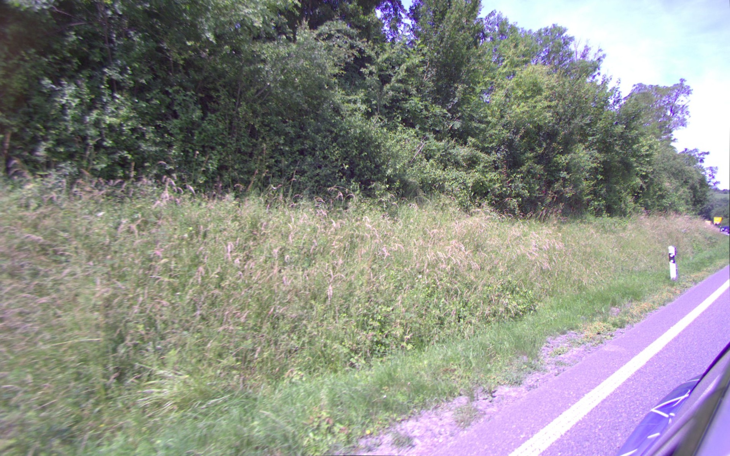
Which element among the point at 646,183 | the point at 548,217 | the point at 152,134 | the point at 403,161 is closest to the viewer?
the point at 152,134

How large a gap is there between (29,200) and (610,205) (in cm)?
2396

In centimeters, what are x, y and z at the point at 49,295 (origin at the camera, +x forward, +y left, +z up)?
(359, 295, -66)

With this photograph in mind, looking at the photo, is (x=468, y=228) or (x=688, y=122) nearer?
(x=468, y=228)

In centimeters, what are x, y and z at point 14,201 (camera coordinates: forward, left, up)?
(439, 402, 25)

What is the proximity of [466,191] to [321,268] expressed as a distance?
6479 mm

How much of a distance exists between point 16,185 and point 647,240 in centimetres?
2195

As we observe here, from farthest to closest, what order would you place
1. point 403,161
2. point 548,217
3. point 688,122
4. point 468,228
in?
point 688,122 > point 548,217 > point 403,161 > point 468,228

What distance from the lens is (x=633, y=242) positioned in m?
16.0

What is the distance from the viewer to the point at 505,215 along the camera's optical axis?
39.3 ft

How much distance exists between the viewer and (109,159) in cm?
620

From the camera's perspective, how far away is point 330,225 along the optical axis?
6467 mm

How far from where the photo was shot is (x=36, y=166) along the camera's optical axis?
16.7ft

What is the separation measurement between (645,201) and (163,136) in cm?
2811

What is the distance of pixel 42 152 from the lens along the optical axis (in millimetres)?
4758

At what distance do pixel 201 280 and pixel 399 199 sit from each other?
5802 millimetres

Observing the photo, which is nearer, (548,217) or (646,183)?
(548,217)

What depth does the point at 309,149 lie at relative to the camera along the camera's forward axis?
25.5 ft

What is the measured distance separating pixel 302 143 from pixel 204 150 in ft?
6.46

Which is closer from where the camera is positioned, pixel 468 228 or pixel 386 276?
pixel 386 276

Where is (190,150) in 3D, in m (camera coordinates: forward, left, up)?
(6.15, 2.76, 1.15)

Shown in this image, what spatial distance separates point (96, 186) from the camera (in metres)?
5.33

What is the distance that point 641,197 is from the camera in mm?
24439
